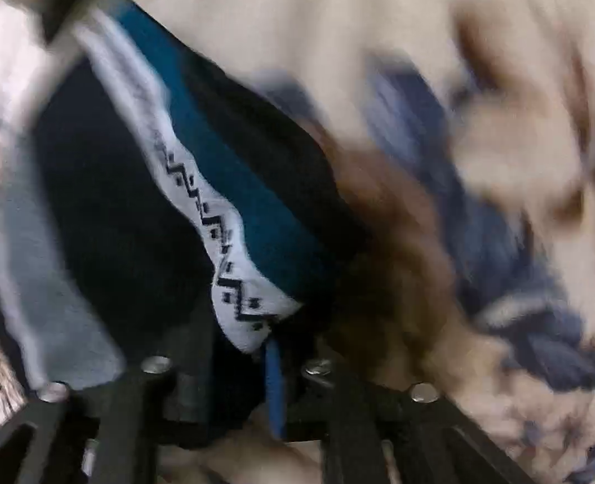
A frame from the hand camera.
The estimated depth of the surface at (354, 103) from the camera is 135mm.
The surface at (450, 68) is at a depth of 115mm.
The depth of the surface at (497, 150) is 111mm.
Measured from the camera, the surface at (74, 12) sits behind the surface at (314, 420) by 174mm.
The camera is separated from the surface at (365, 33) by 129mm.
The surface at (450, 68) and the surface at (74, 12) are 358mm apart.
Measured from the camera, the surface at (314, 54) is 140mm away.
